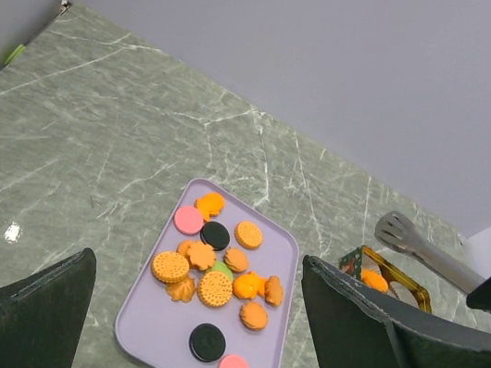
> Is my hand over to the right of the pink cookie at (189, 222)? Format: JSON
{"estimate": true}
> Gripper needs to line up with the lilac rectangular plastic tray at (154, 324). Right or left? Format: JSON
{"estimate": "left"}
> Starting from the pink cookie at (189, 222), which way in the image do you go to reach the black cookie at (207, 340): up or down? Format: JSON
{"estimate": "down"}
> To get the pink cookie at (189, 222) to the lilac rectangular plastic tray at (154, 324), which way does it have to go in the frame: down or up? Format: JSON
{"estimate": "down"}
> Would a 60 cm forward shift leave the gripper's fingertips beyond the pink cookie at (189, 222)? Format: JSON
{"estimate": true}
